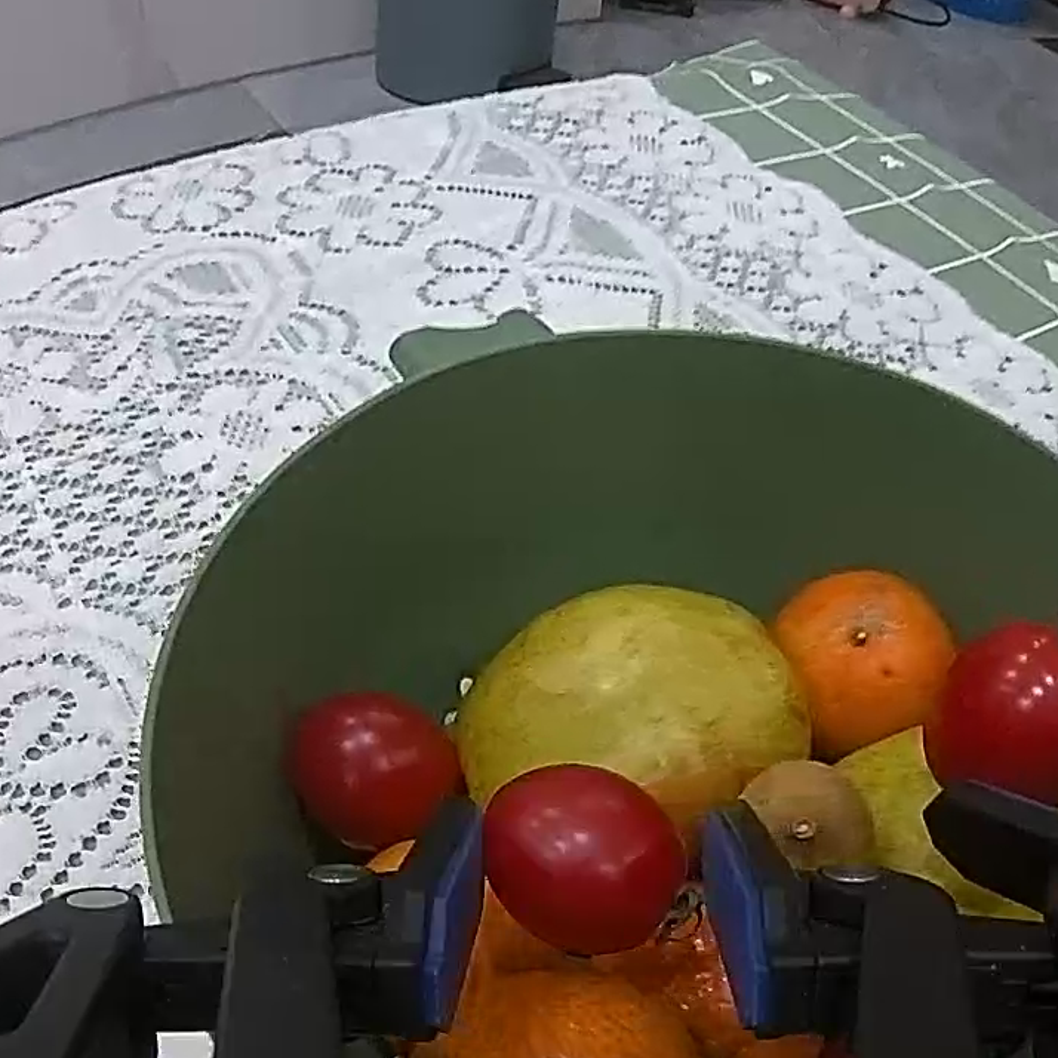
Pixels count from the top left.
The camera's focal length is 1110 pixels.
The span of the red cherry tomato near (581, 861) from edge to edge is 2.9cm.
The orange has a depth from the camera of 22.3cm.
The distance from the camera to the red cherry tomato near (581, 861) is 14.5cm.
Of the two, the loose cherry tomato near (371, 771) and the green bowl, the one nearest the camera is the loose cherry tomato.
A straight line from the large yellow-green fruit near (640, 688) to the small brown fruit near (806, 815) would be 3.8cm long.
